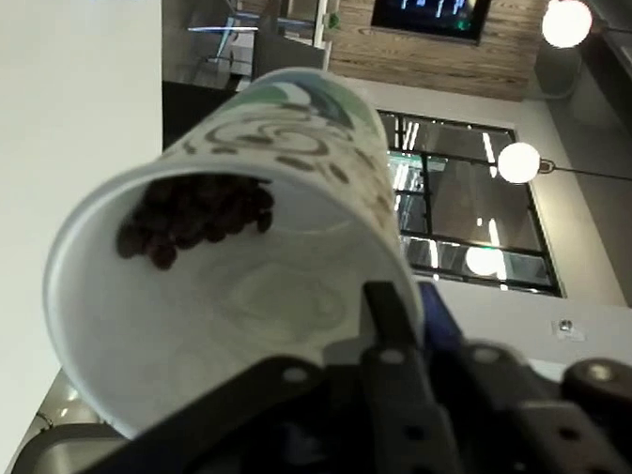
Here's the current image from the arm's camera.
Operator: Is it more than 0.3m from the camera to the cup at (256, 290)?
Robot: nope
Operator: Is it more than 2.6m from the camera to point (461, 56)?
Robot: yep
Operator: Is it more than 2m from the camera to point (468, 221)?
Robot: yep
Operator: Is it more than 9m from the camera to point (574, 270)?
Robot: nope
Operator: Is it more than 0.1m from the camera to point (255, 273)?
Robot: yep
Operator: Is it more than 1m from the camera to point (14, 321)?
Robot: nope
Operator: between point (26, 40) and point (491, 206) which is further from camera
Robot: point (491, 206)
